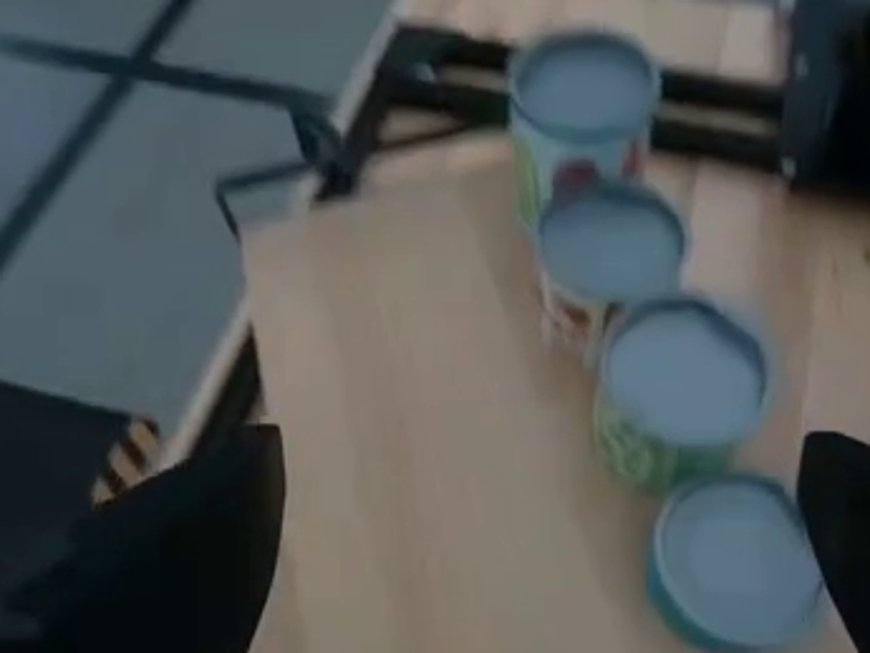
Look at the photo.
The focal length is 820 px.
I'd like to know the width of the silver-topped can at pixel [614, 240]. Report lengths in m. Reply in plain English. To fit around the silver-topped can at pixel [614, 240], the fingers should spread 0.070 m.
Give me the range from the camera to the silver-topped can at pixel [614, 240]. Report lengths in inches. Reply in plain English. The silver-topped can at pixel [614, 240] appears at a camera distance of 13.2 in.
